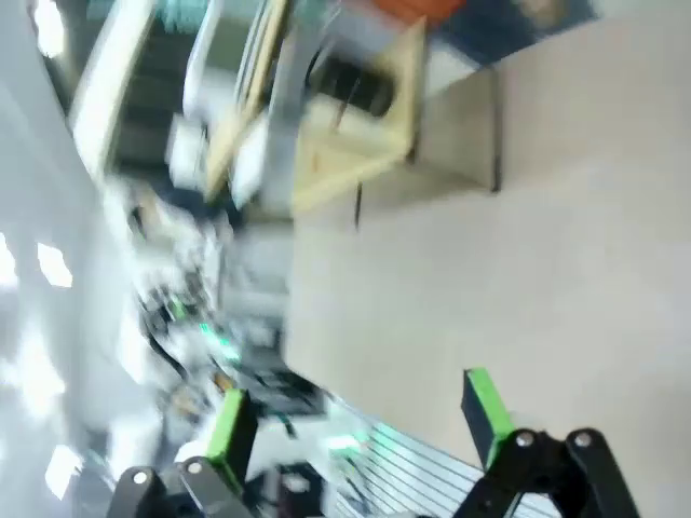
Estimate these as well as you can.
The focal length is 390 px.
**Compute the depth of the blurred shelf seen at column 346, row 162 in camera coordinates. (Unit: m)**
0.57

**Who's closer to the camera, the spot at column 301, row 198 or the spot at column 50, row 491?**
spot at column 301, row 198

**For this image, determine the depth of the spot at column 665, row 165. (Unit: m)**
0.29

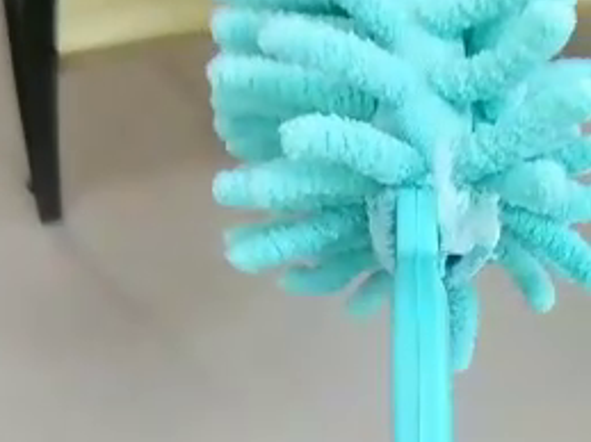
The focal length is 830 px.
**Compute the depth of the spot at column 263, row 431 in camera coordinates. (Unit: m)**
0.40

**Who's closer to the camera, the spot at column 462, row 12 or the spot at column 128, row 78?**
spot at column 462, row 12

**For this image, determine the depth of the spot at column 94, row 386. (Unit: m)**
0.39

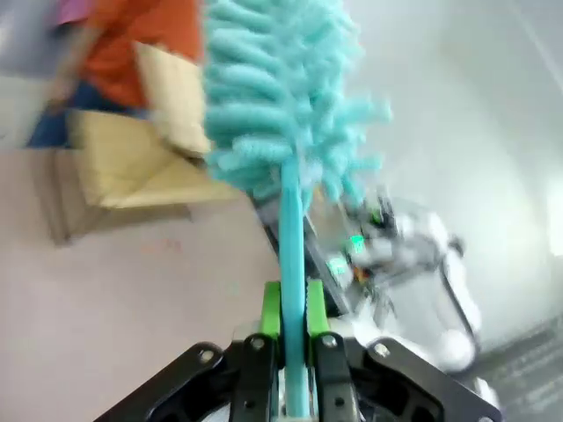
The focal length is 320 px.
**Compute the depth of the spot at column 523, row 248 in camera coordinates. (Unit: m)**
2.37

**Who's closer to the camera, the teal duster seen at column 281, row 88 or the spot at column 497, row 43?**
teal duster seen at column 281, row 88

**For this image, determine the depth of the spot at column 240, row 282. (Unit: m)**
0.98

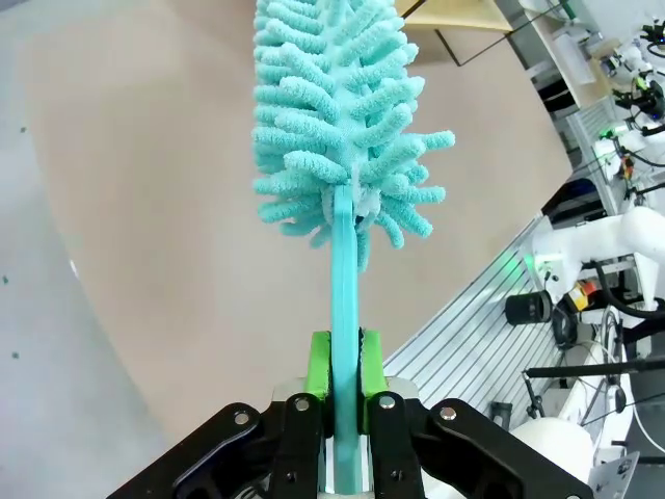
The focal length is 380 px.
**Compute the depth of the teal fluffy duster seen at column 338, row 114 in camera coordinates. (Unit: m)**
0.13

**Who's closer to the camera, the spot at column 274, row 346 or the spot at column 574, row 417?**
spot at column 274, row 346

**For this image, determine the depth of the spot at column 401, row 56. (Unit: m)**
0.14

